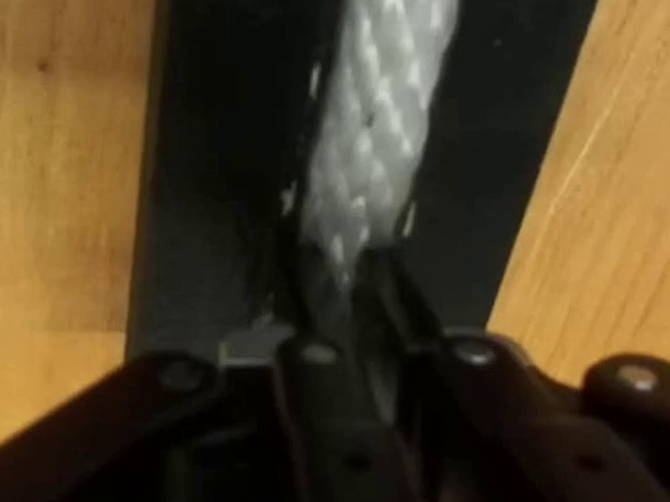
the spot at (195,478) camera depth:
12.0 centimeters
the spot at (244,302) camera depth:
17.3 centimeters
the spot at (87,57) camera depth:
20.0 centimeters
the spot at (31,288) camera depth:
23.0 centimeters
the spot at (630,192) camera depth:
25.6 centimeters
